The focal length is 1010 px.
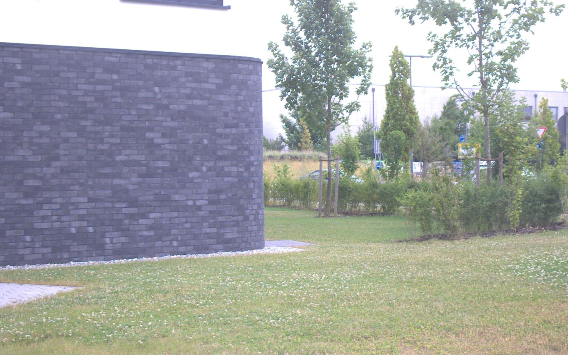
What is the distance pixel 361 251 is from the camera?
589 inches

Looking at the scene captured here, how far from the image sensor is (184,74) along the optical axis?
14.5m

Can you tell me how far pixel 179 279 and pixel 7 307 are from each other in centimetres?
231

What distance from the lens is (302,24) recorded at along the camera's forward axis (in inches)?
980

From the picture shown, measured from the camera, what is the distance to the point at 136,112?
14.2 metres

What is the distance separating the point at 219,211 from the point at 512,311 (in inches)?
261

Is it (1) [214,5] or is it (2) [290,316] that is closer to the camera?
(2) [290,316]

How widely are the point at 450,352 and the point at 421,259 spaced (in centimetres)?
623

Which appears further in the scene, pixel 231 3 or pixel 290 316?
pixel 231 3

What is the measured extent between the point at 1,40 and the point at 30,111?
0.98 m

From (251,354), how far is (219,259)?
6.86 metres

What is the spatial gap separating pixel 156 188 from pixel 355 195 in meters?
12.9

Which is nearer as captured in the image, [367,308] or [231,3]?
[367,308]

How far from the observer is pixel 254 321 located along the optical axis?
862 cm

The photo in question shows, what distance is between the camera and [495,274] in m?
11.4

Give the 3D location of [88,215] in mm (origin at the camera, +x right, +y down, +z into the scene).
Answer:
(-2616, 561, 13719)

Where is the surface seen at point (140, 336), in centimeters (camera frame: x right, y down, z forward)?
(-114, 130, 816)

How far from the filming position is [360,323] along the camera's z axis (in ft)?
27.6

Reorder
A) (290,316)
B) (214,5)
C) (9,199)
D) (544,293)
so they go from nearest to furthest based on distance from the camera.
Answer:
1. (290,316)
2. (544,293)
3. (9,199)
4. (214,5)

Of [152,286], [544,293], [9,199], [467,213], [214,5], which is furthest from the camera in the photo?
[467,213]

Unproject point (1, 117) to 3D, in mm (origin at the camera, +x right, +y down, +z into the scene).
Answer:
(-3634, -721, 13144)

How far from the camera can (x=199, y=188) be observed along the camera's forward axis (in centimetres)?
1466

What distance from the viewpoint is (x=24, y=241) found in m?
13.3
